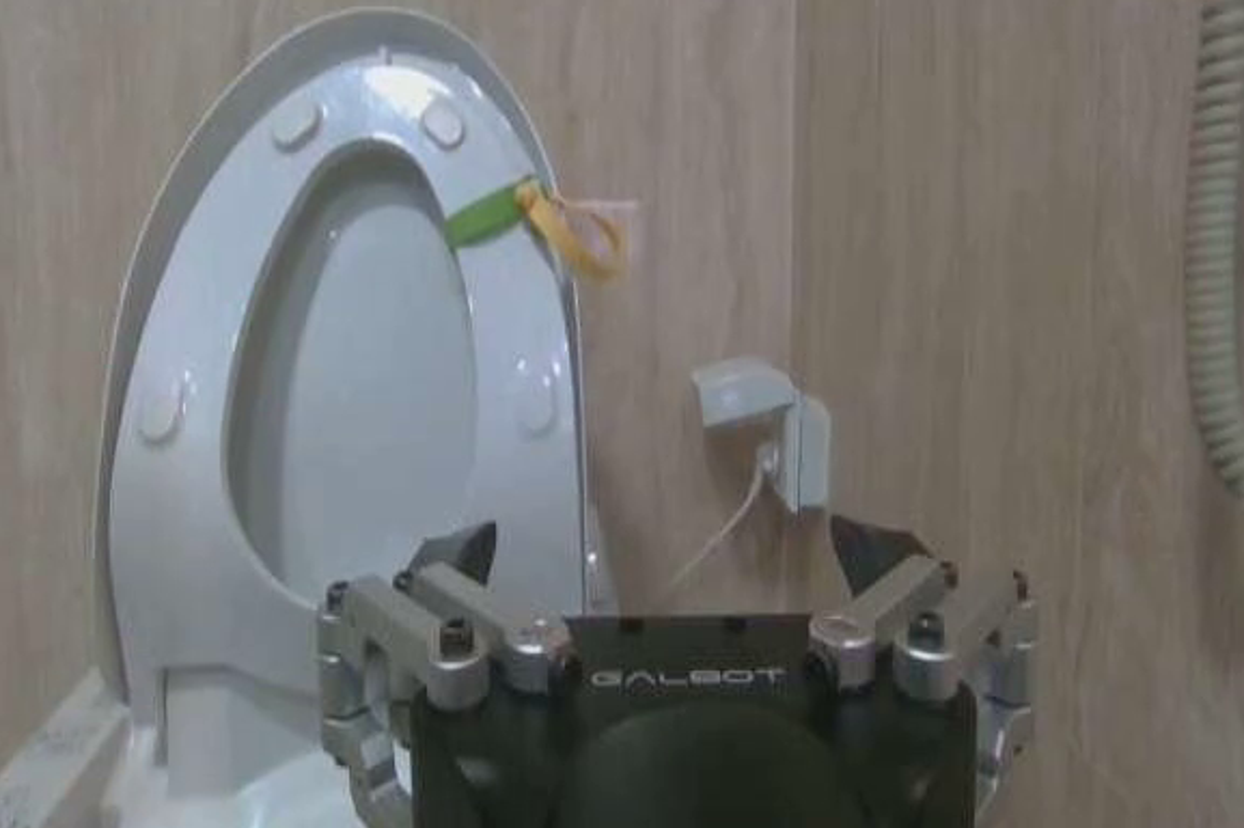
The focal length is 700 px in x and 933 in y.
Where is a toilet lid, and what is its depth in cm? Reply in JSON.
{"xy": [339, 391], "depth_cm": 62.3}
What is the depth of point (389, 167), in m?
0.628
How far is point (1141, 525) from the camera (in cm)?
38.7
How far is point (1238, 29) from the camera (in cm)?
30.4
